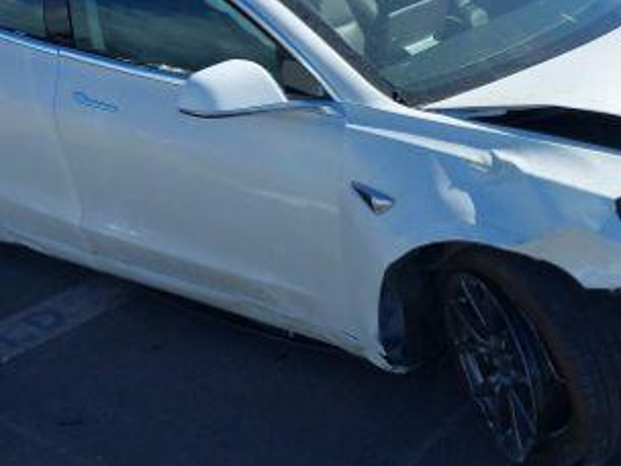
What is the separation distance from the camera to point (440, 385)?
3920 millimetres

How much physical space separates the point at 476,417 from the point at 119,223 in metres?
1.44

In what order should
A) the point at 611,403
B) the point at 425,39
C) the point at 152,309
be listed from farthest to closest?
1. the point at 152,309
2. the point at 425,39
3. the point at 611,403

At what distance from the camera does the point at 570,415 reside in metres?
3.25

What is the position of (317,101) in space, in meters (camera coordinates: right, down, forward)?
(0.02, -0.39, 3.49)

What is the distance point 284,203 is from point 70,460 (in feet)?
3.52

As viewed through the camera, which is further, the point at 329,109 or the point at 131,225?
the point at 131,225

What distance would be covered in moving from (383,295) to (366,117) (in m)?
0.53

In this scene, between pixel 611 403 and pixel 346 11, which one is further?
pixel 346 11

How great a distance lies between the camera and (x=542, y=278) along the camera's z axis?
10.2 feet

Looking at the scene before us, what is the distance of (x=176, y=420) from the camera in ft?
12.9

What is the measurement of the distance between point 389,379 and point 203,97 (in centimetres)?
122

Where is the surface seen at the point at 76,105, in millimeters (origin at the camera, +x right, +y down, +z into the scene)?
(-810, -446, 4169)

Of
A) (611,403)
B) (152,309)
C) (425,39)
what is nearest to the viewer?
(611,403)

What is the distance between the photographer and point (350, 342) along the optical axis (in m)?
3.66

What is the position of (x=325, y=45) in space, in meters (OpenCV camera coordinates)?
(0.05, -0.57, 3.54)

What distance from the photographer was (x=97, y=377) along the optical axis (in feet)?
14.0

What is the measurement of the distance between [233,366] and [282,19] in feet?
4.29

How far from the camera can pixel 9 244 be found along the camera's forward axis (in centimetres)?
516

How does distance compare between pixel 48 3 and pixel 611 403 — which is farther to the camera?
pixel 48 3

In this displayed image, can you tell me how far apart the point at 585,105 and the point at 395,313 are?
0.85 m

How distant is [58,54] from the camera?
426 centimetres

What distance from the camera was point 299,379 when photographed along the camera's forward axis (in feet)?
13.4
